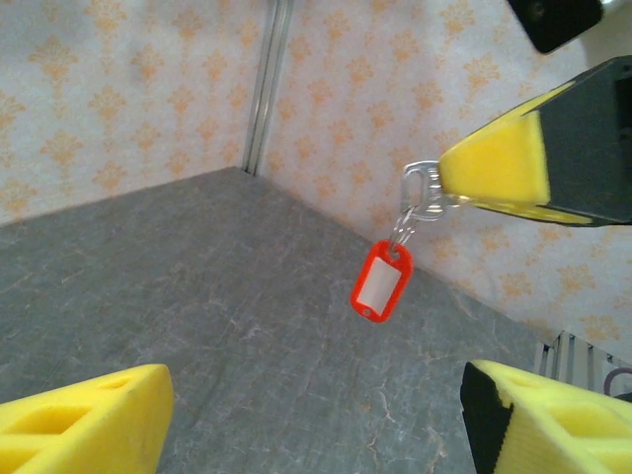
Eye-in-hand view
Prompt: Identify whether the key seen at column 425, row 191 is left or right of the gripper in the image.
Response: Right.

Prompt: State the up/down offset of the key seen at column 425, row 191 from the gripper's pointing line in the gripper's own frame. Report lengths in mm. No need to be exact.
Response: 19 mm up.

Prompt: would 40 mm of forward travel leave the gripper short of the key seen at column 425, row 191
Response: Yes.

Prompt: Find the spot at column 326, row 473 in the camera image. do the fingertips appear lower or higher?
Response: Higher.

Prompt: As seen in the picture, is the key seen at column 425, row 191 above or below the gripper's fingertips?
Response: Above.

